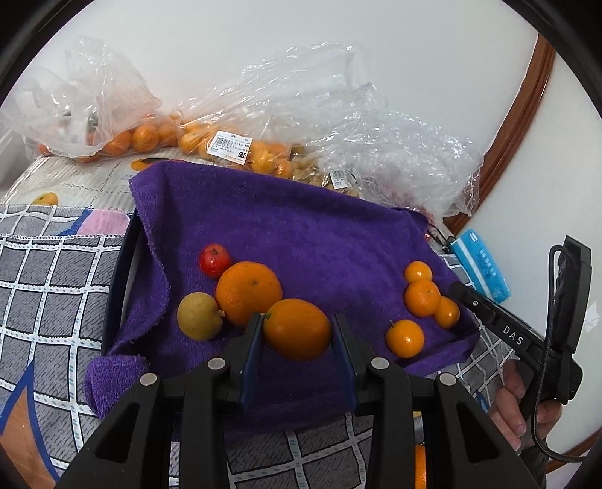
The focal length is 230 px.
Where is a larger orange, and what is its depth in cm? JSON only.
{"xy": [248, 291], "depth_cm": 12.8}
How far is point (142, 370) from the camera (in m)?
0.074
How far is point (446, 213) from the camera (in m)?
0.454
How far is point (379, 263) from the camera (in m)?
0.254
